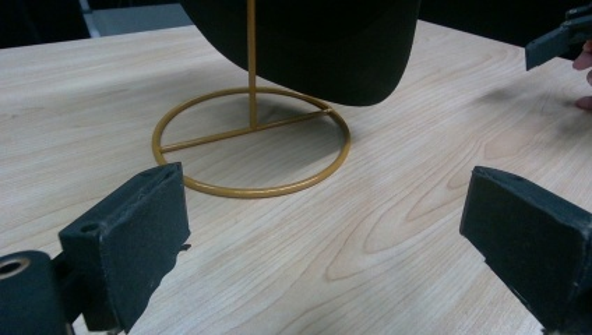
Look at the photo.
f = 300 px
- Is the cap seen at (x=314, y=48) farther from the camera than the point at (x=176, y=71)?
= no
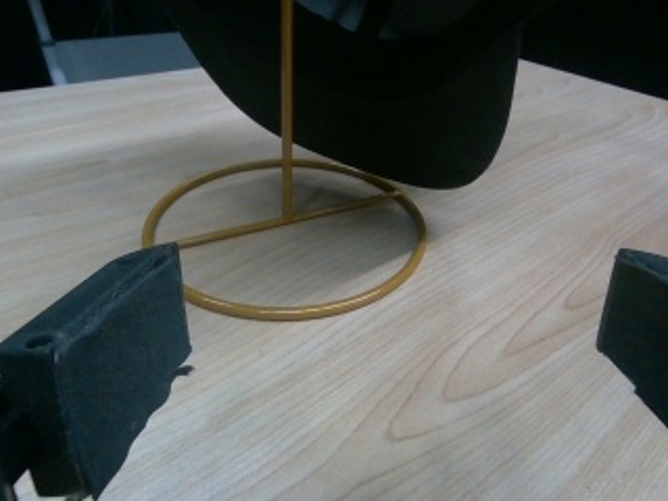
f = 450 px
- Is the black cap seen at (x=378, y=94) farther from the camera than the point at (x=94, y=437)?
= yes
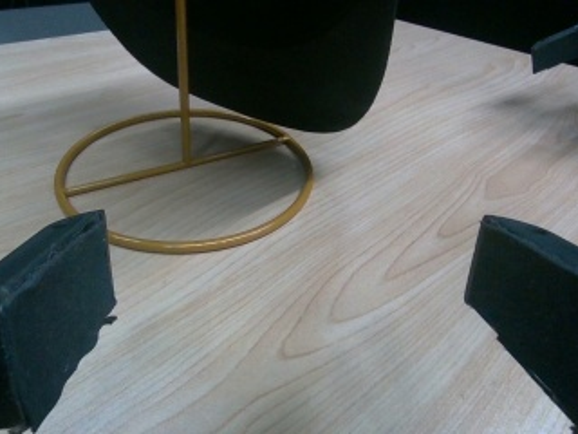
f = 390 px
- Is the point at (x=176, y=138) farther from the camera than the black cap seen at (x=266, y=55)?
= yes
